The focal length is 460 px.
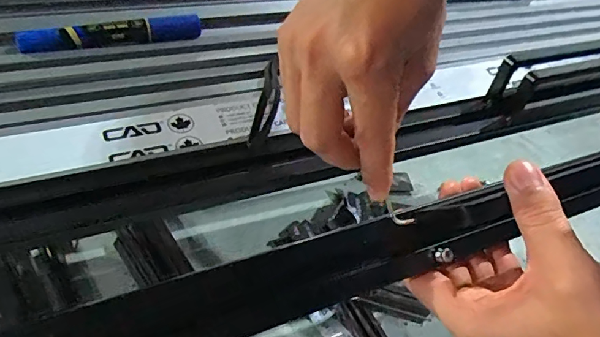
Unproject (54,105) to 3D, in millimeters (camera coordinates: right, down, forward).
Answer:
(-169, -43, 321)

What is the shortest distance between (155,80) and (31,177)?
4.88 inches

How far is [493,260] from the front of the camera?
30.3 cm

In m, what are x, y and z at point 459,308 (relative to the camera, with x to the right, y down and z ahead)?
(0.088, 0.077, 0.256)

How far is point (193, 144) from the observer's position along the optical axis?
31.0cm

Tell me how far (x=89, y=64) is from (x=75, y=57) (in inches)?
0.49

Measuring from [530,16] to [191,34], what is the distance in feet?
1.392

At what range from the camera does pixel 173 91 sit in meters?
0.357

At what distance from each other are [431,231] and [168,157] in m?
0.170

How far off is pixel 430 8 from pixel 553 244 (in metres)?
0.129

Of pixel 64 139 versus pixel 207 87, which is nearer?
pixel 64 139

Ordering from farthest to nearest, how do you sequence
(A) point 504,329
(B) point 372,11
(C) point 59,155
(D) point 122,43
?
1. (D) point 122,43
2. (C) point 59,155
3. (A) point 504,329
4. (B) point 372,11

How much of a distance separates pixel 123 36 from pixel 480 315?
322 millimetres

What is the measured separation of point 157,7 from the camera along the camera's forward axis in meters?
0.407

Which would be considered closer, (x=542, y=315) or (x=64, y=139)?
(x=542, y=315)

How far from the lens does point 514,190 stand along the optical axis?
0.242m

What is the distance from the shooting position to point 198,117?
1.071 ft

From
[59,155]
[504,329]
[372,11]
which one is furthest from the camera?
[59,155]

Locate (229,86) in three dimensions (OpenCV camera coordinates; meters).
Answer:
(-0.057, -0.066, 0.372)

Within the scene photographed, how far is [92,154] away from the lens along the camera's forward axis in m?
0.288

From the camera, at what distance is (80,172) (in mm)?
280

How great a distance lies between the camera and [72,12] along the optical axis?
1.251ft

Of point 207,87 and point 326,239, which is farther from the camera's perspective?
point 207,87
